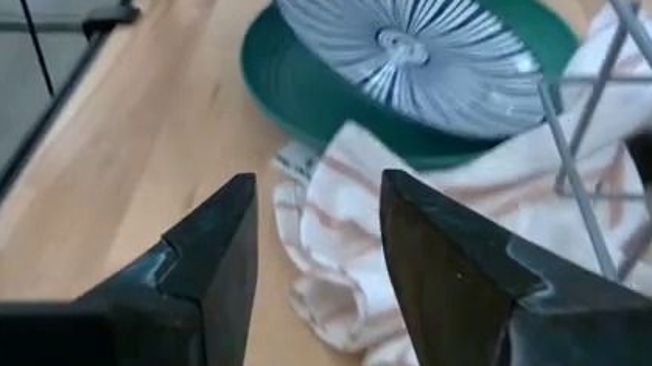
To center on the blue-edged white plate @ 402,35, the arm must translate right.
Measured along the approach axis, the fingertips are short of the teal plate @ 305,97 by 26 centimetres.
The blue-edged white plate @ 402,35 lies at roughly 38 centimetres from the camera.
